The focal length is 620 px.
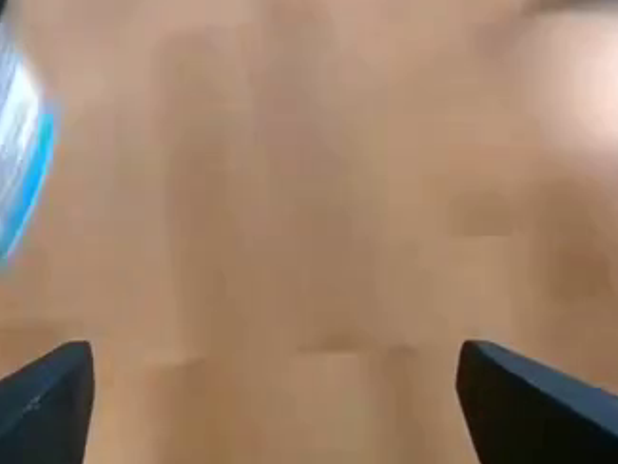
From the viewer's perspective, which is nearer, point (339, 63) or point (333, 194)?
point (333, 194)

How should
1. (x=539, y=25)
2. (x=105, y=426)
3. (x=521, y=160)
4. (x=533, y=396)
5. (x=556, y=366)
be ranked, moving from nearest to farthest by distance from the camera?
(x=533, y=396)
(x=105, y=426)
(x=556, y=366)
(x=521, y=160)
(x=539, y=25)

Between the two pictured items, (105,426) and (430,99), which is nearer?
(105,426)

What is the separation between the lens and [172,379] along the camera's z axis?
213 millimetres

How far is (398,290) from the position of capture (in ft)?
0.812

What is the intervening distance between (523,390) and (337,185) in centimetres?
17.7

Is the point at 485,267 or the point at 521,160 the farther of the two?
the point at 521,160

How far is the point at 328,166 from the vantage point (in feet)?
0.872

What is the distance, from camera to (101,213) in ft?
0.769

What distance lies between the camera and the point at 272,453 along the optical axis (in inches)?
8.24

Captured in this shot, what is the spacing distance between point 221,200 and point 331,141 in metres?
0.056

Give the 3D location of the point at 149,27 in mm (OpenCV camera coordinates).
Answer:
(-72, -91, 279)

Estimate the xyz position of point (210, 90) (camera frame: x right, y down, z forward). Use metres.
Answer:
(-0.043, -0.061, 0.270)

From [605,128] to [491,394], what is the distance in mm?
244

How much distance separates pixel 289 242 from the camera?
24.6 cm

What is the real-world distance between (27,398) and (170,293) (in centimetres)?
15.1

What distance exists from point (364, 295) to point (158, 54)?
0.451 ft

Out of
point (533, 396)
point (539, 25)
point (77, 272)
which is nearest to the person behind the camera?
point (533, 396)

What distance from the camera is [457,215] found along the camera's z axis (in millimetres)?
269

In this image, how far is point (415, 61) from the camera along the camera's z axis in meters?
0.301

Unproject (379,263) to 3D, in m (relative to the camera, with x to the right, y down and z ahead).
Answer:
(0.027, 0.013, 0.251)

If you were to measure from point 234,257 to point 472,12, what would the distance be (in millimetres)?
179

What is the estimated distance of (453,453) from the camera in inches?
8.80
